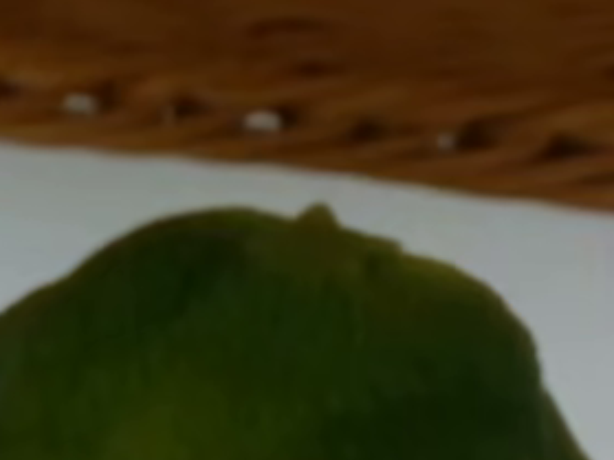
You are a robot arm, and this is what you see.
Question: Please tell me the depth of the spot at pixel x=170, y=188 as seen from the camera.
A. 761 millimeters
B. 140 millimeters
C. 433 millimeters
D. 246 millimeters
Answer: D

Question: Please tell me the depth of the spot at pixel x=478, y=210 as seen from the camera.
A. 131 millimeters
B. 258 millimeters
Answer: B

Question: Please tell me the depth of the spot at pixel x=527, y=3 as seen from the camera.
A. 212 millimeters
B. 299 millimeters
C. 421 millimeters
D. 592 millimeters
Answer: A

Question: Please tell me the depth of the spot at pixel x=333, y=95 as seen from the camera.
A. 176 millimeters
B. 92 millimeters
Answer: A

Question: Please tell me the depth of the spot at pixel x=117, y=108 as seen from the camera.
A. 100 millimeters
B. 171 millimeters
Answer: B

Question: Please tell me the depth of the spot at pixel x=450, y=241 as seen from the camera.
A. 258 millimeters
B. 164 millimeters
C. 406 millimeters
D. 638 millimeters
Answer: A

